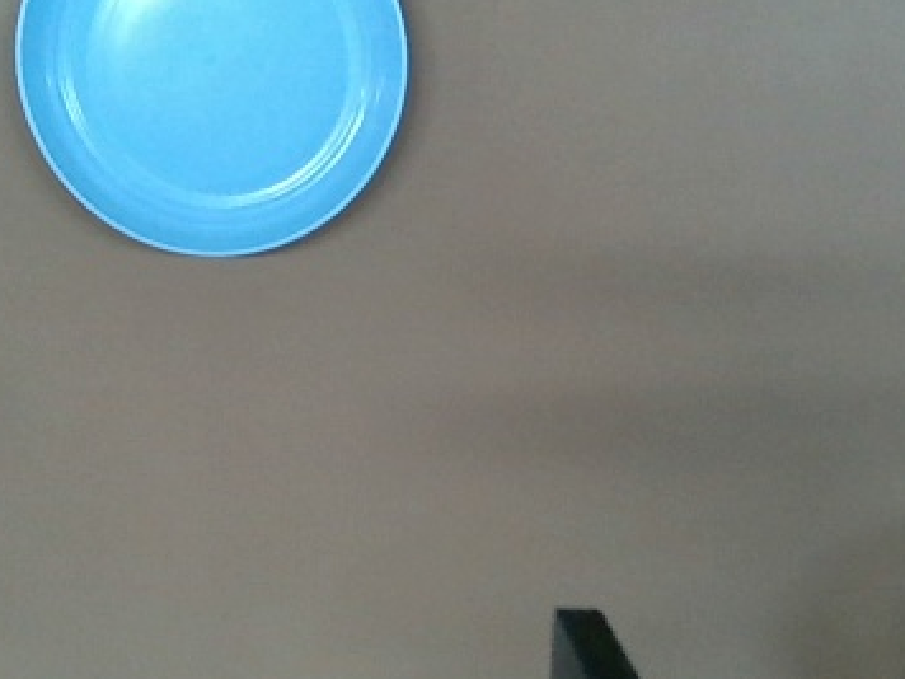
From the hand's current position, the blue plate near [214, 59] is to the left.
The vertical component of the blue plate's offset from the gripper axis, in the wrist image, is 130 millimeters up.
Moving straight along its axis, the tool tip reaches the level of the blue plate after 372 millimeters.
